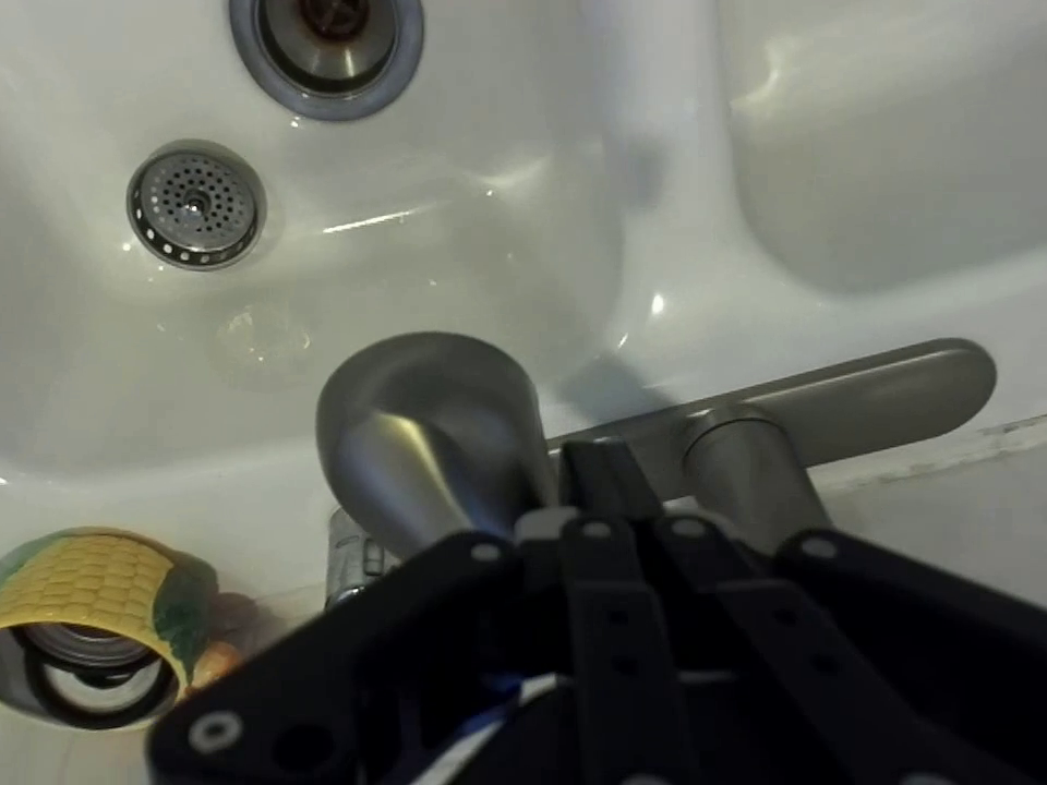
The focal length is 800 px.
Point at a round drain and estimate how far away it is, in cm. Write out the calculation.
Position in the image: (194, 189)
Endpoints: (129, 209), (261, 209)
Span in the image = 261 - 129 = 132 px
True span ≈ 8.3 cm
Depth = focal length · true span / span in the image = 800 · 8.3 / 132 = 50.3 cm
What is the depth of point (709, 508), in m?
0.383
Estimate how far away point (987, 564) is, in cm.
38.8
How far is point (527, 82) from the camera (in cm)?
50.1
